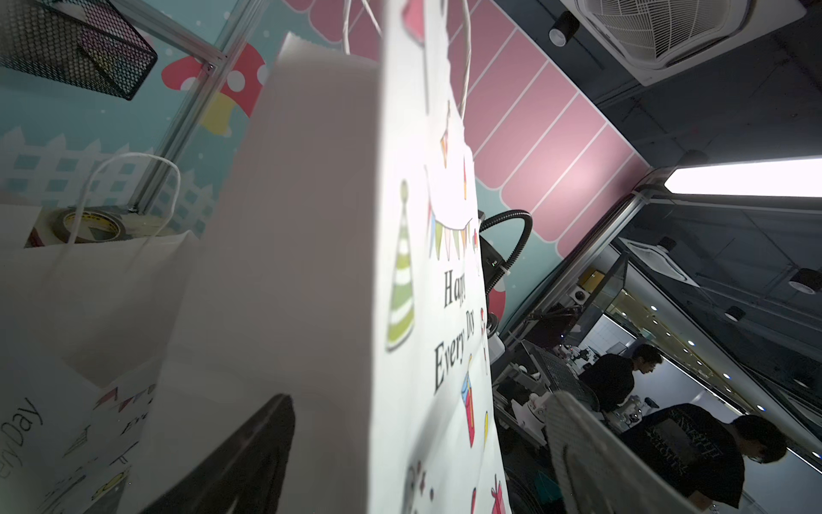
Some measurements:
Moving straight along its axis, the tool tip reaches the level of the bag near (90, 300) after 19.9cm.
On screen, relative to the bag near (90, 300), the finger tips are lower.
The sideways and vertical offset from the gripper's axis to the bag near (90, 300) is 36.3cm left and 10.4cm down.
